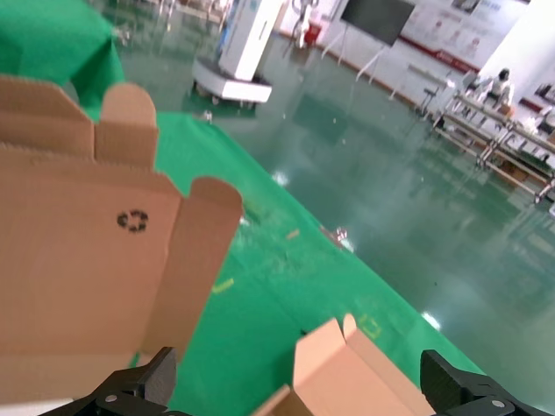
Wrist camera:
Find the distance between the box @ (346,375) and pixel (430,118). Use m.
5.947 meters.
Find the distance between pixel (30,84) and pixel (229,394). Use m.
0.373 meters.
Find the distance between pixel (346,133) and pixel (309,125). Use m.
0.489 meters.
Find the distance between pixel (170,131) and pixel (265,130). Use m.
2.238 meters.
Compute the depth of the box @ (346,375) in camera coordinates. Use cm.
48.5 centimeters.
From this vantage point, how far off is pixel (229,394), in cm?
40.9 centimeters.
